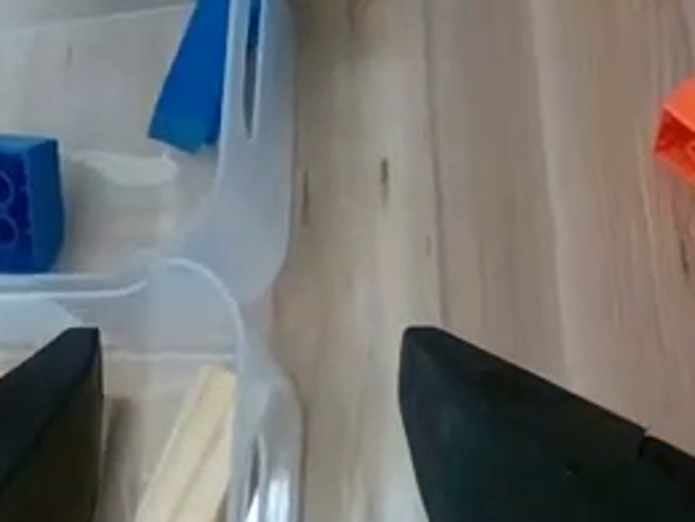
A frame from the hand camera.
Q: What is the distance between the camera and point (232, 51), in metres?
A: 0.227 m
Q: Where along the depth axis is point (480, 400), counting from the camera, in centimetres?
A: 8.9 cm
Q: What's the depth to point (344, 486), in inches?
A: 10.5 in
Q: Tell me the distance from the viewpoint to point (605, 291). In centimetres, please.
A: 27.0 cm
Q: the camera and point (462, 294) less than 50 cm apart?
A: yep
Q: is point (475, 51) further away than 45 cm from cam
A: nope
